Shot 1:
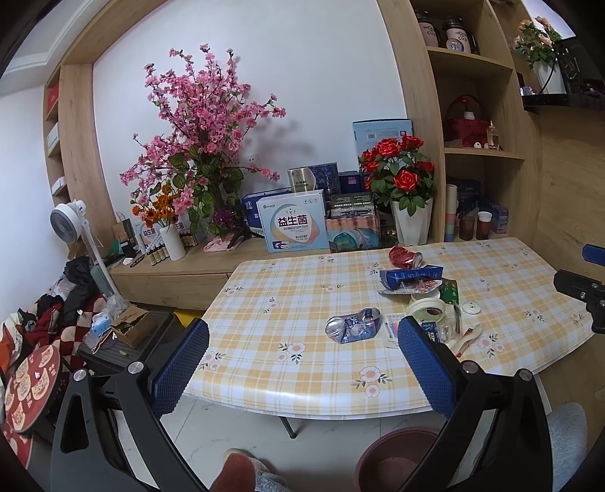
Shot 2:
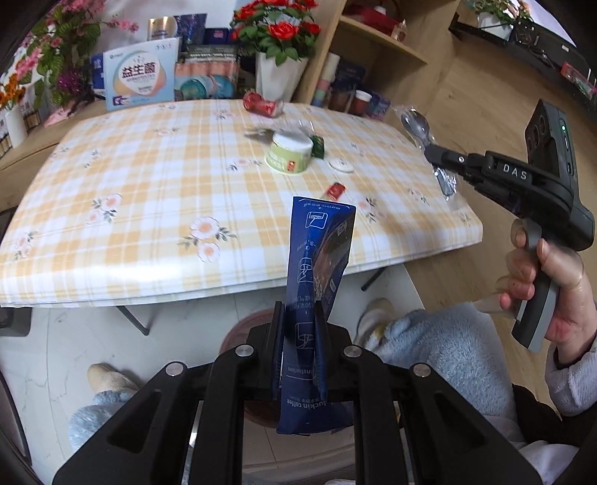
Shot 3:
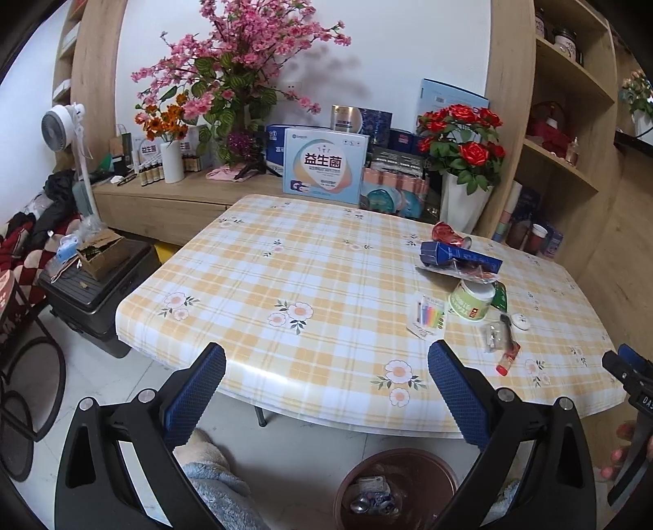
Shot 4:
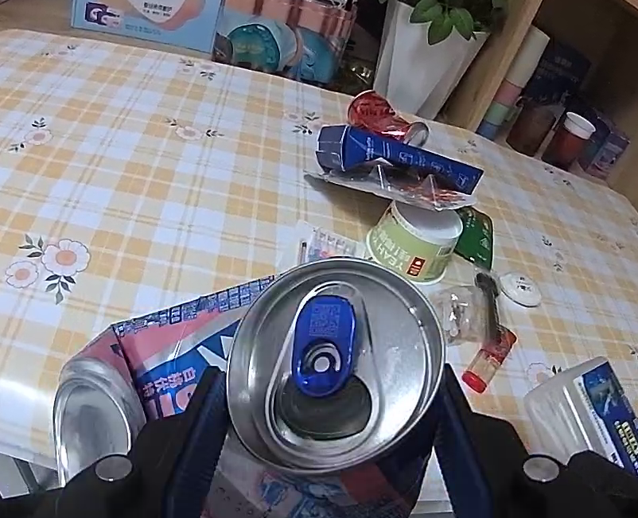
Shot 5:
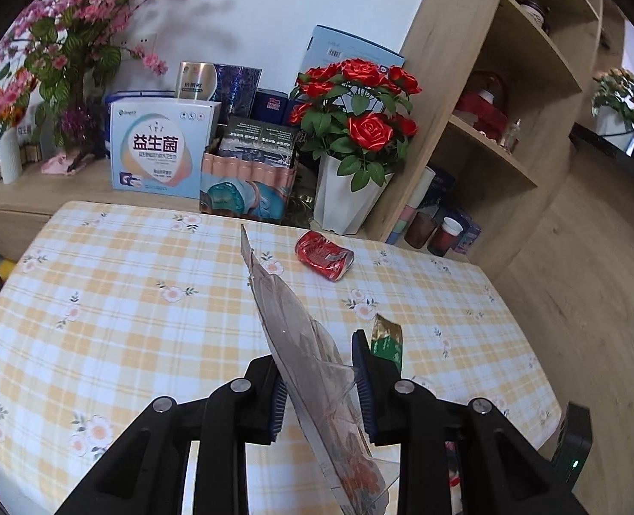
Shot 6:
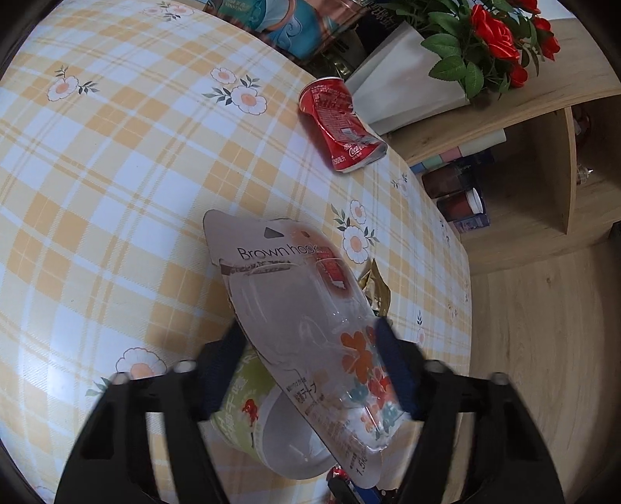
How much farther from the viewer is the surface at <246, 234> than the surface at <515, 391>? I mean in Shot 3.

approx. 0.282 m

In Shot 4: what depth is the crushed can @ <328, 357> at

approx. 0.111 m

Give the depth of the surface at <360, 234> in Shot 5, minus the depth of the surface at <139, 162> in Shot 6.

0.570 m

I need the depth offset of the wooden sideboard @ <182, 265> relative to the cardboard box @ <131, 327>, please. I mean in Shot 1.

approx. 0.325 m

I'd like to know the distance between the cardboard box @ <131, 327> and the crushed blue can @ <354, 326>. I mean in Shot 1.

approx. 0.935 m

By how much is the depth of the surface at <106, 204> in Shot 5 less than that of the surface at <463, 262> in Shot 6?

0.105 m

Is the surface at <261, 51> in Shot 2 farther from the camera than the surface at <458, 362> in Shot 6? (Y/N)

Y

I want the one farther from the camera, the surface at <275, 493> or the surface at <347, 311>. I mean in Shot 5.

the surface at <347, 311>

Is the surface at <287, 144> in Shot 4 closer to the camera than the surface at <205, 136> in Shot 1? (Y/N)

Y

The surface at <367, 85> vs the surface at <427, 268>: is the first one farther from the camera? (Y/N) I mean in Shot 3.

Y

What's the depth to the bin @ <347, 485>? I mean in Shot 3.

approx. 0.338 m

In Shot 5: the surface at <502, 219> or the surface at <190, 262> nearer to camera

the surface at <190, 262>

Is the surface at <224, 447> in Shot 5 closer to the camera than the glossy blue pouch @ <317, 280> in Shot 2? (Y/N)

Y

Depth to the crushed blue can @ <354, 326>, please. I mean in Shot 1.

approx. 0.497 m

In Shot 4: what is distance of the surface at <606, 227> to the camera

approx. 0.718 m

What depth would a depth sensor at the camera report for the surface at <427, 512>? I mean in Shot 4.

approx. 0.320 m

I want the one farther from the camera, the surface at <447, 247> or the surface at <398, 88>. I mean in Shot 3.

the surface at <398, 88>

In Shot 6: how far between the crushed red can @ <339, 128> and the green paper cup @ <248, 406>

approx. 0.223 m

